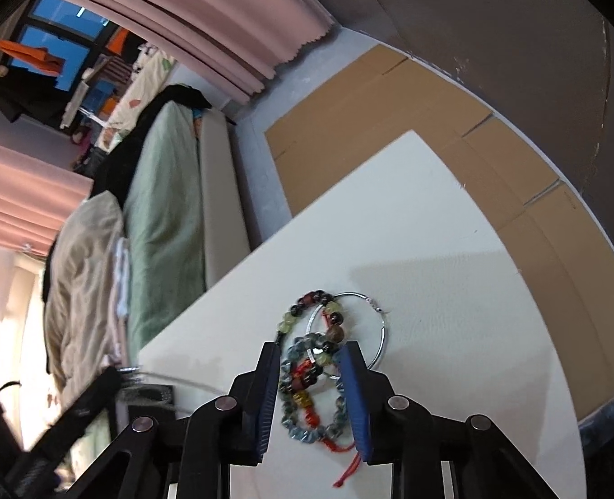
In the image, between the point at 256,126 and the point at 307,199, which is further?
the point at 256,126

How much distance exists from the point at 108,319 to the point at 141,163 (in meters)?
0.595

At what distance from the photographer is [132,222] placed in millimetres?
609

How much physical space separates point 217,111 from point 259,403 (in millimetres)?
1528

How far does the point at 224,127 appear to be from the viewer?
1249mm

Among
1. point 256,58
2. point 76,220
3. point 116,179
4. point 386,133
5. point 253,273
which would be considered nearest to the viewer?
point 253,273

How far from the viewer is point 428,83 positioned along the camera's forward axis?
0.718 metres

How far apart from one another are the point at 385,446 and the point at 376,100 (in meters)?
0.987

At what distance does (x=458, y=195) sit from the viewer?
0.438ft

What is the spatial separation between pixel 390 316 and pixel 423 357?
2.9cm

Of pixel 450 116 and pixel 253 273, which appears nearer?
pixel 253 273

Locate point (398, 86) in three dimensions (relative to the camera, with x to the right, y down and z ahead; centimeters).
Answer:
(30.7, -56.4, 79.3)

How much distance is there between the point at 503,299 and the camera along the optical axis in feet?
0.342

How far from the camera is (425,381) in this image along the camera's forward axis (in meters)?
0.117

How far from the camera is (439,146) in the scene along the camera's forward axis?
2.092ft

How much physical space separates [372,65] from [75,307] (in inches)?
49.73

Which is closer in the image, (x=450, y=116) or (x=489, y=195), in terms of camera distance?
(x=489, y=195)

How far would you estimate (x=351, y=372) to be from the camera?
0.086 metres

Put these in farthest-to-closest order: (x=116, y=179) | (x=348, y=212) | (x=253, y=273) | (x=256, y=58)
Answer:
(x=256, y=58) > (x=116, y=179) > (x=253, y=273) > (x=348, y=212)

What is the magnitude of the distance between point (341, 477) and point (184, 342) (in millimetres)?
212

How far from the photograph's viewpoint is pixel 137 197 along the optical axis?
2.183 feet

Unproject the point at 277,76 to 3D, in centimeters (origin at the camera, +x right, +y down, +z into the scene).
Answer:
(-16.6, -99.7, 137.1)

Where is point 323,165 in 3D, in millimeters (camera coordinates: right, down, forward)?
(52, -275, 887)
